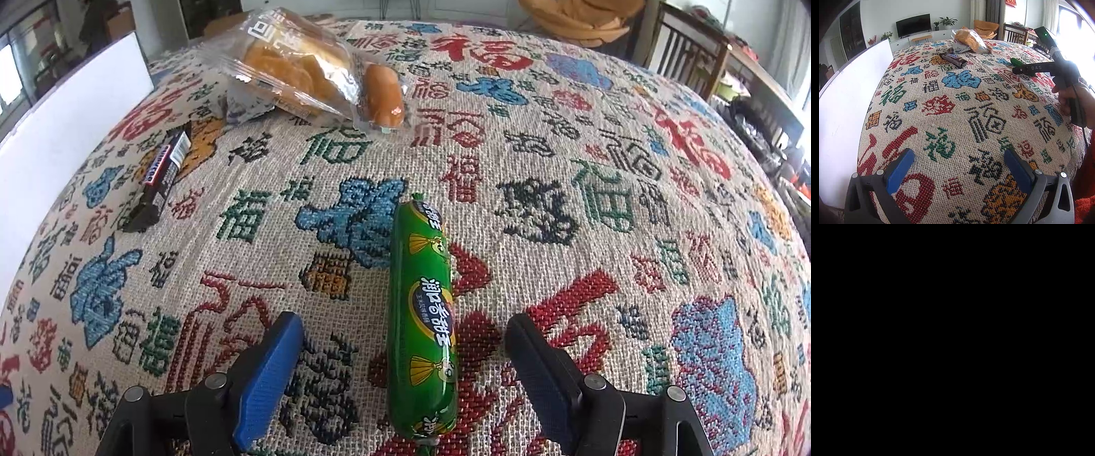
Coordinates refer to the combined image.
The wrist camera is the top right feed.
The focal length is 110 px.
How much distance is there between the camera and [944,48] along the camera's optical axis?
34.7cm

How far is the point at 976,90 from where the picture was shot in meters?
0.175

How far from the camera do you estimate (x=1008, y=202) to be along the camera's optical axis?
73mm

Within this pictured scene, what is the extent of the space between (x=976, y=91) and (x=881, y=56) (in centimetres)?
29.9

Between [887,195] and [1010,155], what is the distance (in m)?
0.105

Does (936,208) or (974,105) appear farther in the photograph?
(974,105)

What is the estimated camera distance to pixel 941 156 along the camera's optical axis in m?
0.109

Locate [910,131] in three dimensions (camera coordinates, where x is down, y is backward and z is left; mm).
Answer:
(17, -127, 62)

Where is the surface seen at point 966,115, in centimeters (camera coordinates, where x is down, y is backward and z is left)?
(-0.4, -14.2, -1.1)

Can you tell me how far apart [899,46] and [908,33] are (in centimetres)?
42.8

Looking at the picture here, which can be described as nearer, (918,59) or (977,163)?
(977,163)

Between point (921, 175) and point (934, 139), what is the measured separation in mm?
44

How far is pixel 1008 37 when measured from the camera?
1631 mm

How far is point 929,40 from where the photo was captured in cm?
200.4

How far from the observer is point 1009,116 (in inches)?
5.49

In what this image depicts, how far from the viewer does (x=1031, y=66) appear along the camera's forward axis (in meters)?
0.154

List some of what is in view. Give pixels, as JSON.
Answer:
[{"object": "white board", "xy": [845, 96]}]

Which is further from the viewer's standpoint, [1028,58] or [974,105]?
[1028,58]
